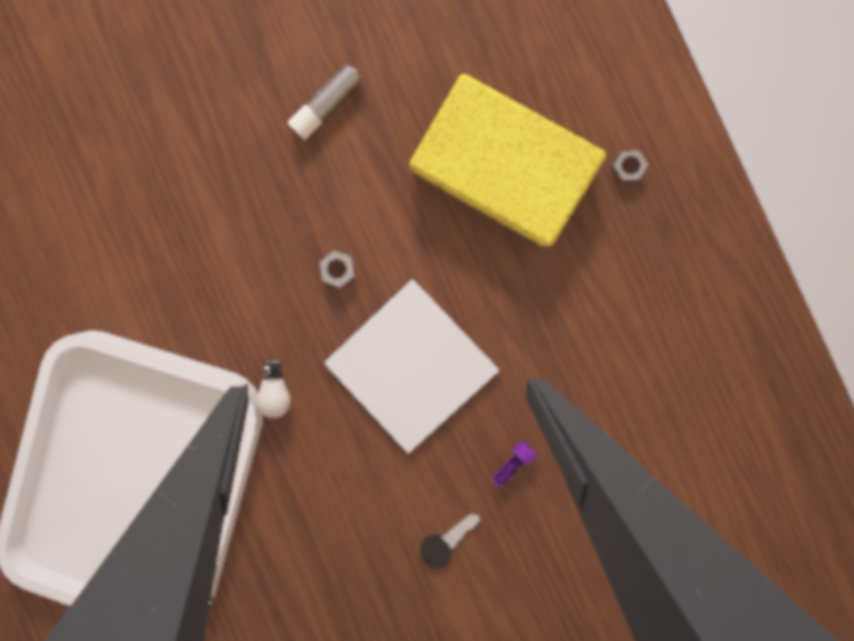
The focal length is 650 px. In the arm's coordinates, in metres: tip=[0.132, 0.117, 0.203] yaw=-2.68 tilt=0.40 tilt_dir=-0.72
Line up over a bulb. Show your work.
Bulb: pixel (273, 391)
Going straight down, the gripper lands at: (418, 289)
Offset right in the image ≈ -0.087 m
Offset up in the image ≈ -0.061 m
Image right, in the arm's axes = (cos(yaw), sin(yaw)) = (cos(-2.68), sin(-2.68)) = (-0.895, -0.445)
Image up, in the arm's axes = (-sin(yaw), cos(yaw)) = (0.445, -0.895)
Move = offset right · image right + offset up · image up = -0.087 · (-0.895, -0.445) + (-0.061) · (0.445, -0.895) = (0.051, 0.093) m
Target = tip + move = (0.132, 0.117) + (0.051, 0.093) = (0.183, 0.210) m
Distance to move = √(0.051² + 0.093²) = 0.106 m
Lined up before the move (within 0.02 m)? 0.106 ≥ 0.02, so no
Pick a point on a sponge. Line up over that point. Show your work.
Sponge: pixel (505, 160)
Going straight down, the gripper lands at: (418, 289)
Offset right in the image ≈ 0.050 m
Offset up in the image ≈ 0.073 m
Image right, in the arm's axes = (cos(yaw), sin(yaw)) = (cos(-2.68), sin(-2.68)) = (-0.895, -0.445)
Image up, in the arm's axes = (-sin(yaw), cos(yaw)) = (0.445, -0.895)
Move = offset right · image right + offset up · image up = 0.050 · (-0.895, -0.445) + 0.073 · (0.445, -0.895) = (-0.012, -0.088) m
Target = tip + move = (0.132, 0.117) + (-0.012, -0.088) = (0.120, 0.029) m
Distance to move = √((-0.012)² + (-0.088)²) = 0.089 m
Lined up before the move (within 0.02 m)? 0.089 ≥ 0.02, so no
